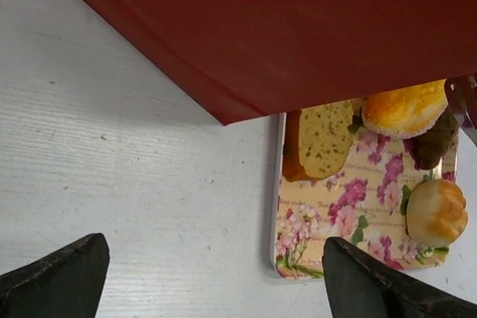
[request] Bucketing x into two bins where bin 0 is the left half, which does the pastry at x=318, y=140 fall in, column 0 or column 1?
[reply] column 1
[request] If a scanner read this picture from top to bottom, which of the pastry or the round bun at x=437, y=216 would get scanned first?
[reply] the pastry
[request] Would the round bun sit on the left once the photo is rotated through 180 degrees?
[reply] yes
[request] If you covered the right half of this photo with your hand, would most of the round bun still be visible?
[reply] no
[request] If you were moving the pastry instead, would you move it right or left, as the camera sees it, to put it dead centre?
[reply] left
